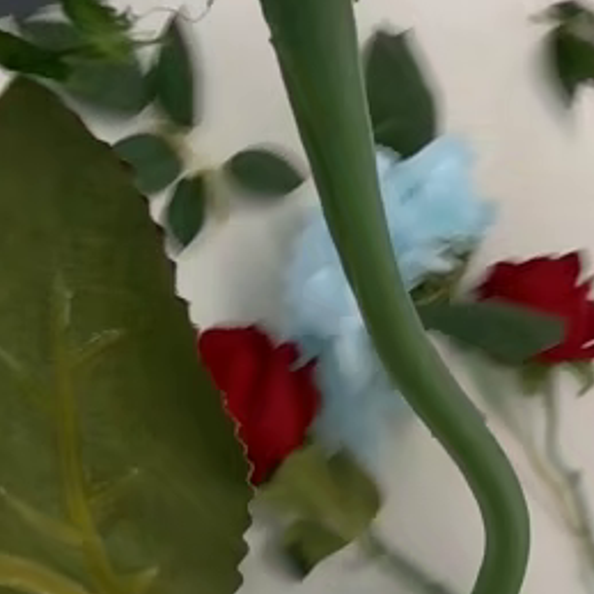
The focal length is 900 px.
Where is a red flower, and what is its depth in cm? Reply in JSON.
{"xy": [274, 400], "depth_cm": 41.6}
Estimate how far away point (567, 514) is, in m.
0.576
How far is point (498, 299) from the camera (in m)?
0.531
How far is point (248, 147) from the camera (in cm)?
48.7
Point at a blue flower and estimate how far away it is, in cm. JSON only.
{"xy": [434, 212], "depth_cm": 46.1}
